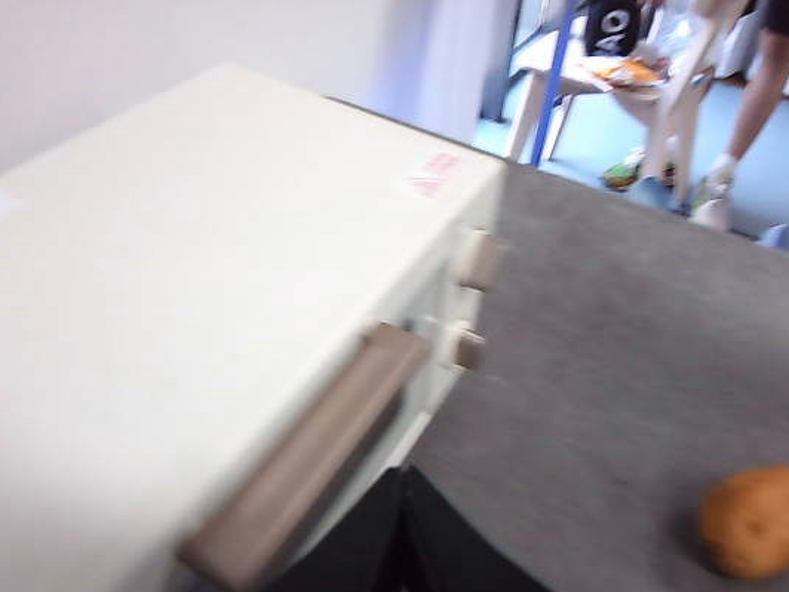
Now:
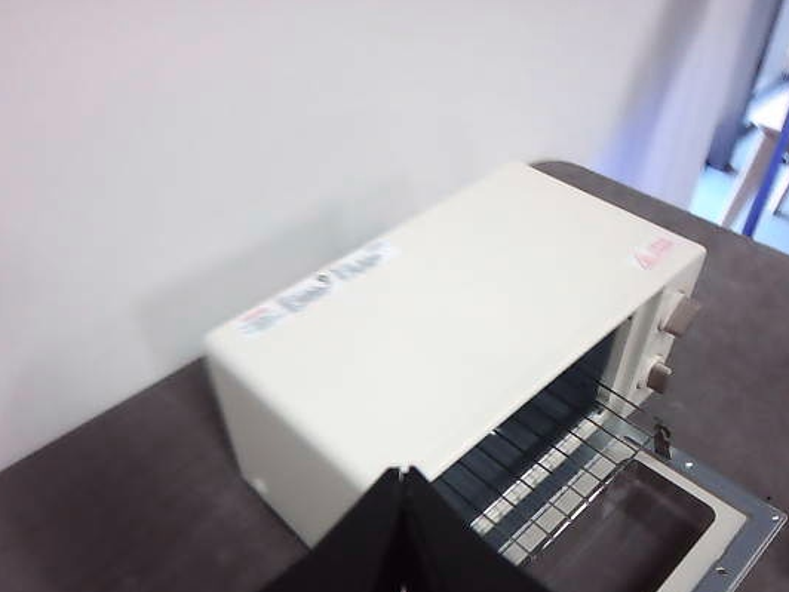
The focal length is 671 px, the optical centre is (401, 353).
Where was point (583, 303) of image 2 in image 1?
[339, 256]
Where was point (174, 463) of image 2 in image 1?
out of view
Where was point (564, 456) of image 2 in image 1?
[358, 484]
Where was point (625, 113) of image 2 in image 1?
[387, 44]
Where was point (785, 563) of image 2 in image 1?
[660, 568]
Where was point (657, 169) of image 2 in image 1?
[433, 110]
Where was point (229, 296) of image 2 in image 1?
out of view
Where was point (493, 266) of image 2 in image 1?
[189, 214]
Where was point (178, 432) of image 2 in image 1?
out of view
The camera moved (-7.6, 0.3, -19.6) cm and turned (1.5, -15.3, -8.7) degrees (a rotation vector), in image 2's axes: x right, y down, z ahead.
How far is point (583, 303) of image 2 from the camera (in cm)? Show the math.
Match in image 1: (339, 256)
Lens distortion: small
Corrected for the turn = (339, 256) rotated by (-1.5, 15.3, 8.7) degrees = (533, 278)
Parallax in x = 533 − 583 = -50 px
Pixels from centre = 533 − 401 = 132 px
Depth = (focal length × move right − pixels from centre × move ahead) / parallax = (671 × (-7.6) − 132 × (-19.6)) / (-50) = (-5099.6 − (-2587.2)) / (-50) = -2512.4 / (-50) = 50.2 cm
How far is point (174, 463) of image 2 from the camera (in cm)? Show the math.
Match in image 1: out of view, so can't triangulate
Depth by eye ≈ 66.1 cm
